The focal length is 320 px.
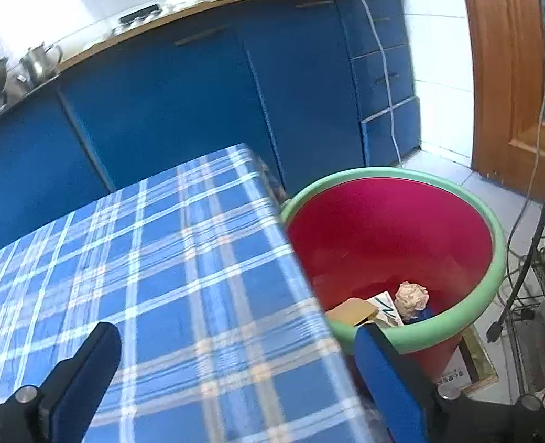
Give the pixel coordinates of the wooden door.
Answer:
(501,64)

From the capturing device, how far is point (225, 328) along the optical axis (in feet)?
0.766

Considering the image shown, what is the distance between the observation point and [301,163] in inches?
40.56

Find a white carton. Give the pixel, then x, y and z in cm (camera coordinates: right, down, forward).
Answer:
(384, 308), at (18.1, 13.5, 47.6)

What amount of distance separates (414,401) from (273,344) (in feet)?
0.512

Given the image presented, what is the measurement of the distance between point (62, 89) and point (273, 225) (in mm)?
585

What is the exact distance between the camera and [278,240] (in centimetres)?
29.8

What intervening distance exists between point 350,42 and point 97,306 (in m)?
1.051

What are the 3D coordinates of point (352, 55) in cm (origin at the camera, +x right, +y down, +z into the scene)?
(28.0, -56.1, 96.4)

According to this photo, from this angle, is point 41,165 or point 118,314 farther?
point 41,165

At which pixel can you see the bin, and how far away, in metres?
[475,227], 0.306 metres

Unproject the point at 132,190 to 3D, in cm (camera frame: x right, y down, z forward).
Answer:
(-22.4, -5.2, 48.3)

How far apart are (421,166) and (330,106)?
1.840ft

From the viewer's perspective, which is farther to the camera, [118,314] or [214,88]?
[214,88]

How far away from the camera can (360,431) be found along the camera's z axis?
0.150 m

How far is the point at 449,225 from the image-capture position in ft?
1.177

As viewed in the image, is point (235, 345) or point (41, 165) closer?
point (235, 345)

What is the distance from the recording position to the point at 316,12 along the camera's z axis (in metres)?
0.822

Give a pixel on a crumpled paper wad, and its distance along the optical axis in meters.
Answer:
(412, 299), 0.446 meters

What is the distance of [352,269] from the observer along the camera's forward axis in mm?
474

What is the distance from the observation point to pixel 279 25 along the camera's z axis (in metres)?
0.779
